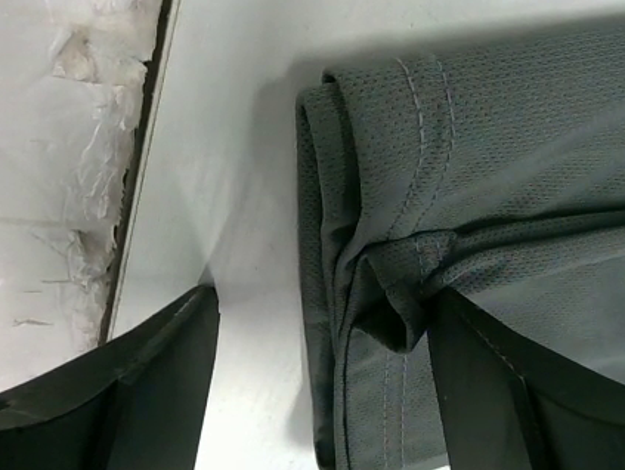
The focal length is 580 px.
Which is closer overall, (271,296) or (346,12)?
(346,12)

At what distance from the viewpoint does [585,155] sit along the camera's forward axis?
4.94 inches

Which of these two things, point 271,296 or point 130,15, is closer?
point 130,15

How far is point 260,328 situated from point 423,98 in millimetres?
87

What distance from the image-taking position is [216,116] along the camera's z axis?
0.114 meters

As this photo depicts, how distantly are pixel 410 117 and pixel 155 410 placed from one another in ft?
0.217

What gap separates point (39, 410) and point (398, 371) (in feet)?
0.355

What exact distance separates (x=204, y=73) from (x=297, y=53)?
0.69 inches

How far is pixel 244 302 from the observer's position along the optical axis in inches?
6.10

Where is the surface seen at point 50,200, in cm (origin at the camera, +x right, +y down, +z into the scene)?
(-5.4, -0.7, 11.9)

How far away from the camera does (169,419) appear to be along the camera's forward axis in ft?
0.347

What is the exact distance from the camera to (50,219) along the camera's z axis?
12.2 cm

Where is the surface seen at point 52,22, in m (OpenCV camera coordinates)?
(-0.043, -0.035, 0.094)

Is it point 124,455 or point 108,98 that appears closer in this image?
point 124,455

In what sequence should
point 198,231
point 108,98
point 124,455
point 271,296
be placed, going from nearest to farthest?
1. point 124,455
2. point 108,98
3. point 198,231
4. point 271,296

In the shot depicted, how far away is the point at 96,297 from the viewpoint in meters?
0.142

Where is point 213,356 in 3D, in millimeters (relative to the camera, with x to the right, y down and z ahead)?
(-25, 30, 146)

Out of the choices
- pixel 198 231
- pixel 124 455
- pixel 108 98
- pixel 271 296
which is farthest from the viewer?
pixel 271 296

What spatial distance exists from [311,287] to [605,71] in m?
0.083

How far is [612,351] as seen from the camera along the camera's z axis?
187mm

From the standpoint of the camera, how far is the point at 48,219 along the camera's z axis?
0.122 m

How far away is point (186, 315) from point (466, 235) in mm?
65

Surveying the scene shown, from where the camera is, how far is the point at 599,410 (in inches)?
2.66
